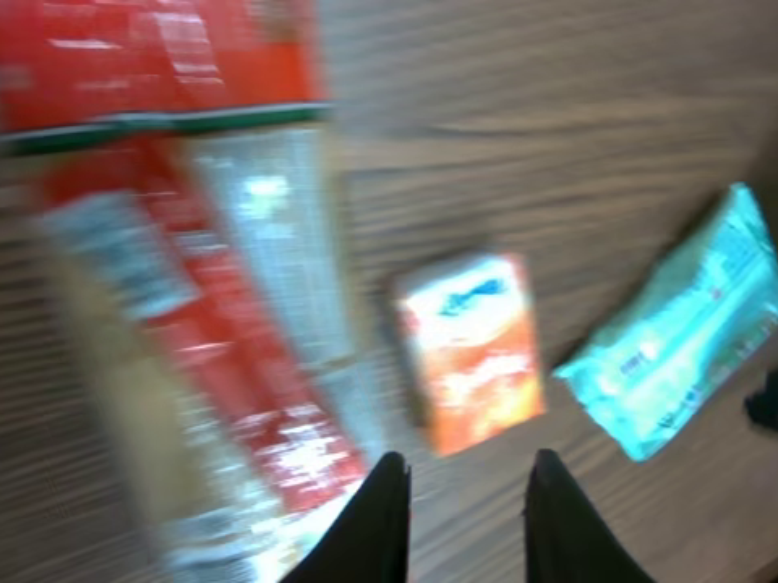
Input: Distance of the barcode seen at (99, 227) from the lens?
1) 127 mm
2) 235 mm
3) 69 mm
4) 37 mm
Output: 1)
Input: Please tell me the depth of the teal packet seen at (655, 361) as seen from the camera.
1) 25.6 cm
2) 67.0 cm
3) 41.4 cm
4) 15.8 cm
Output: 1)
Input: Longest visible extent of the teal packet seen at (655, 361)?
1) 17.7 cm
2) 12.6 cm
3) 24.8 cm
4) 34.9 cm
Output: 2)
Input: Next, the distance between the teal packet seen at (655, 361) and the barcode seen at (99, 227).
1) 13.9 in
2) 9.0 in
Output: 2)
